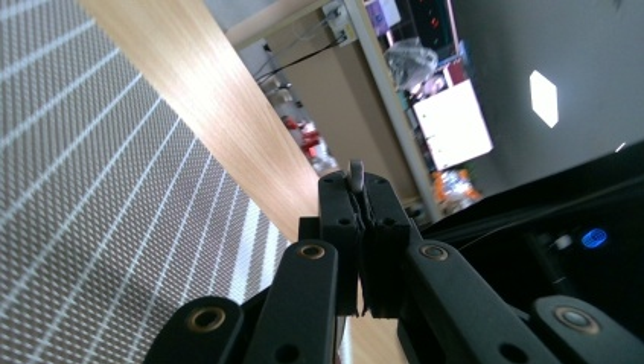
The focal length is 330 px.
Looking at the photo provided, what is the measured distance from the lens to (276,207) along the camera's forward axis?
23.4 cm

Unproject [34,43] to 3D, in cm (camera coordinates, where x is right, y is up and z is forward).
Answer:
(-9.7, 4.7, 11.1)

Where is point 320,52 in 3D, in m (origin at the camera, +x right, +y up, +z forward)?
(-0.006, 0.545, 1.392)

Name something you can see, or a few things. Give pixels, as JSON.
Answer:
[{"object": "thin metal utensil", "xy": [353, 174]}]

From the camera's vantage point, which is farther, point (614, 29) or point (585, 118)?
point (585, 118)

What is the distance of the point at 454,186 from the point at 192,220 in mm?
2242

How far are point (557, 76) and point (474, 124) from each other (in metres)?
1.94

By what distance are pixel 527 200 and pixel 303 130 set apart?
154.3 cm

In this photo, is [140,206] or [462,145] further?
[462,145]

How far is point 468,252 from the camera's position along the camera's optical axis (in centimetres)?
144.1

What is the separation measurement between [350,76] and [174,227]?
1417mm

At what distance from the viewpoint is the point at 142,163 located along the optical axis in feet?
0.45

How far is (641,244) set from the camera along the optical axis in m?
1.22

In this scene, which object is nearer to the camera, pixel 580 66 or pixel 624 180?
pixel 624 180

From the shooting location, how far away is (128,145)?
0.13 meters

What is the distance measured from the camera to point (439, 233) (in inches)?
59.79

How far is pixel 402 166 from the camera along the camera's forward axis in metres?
1.77

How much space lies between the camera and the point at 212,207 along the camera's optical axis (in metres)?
0.17
